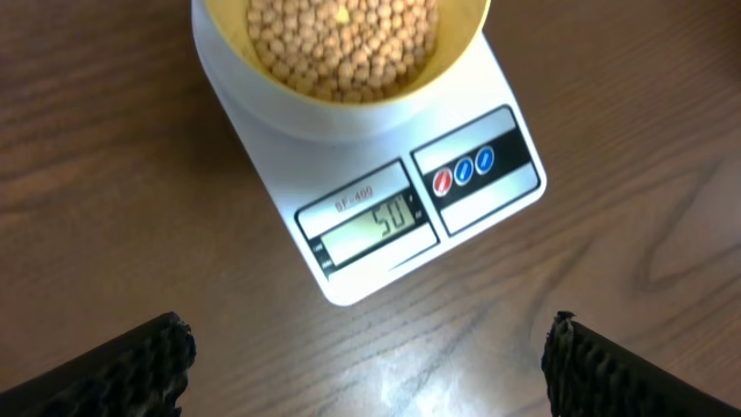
How wide must the gripper open to fit around the display, in centimeters? No need to be exact.
Around 2 cm, I'd say.
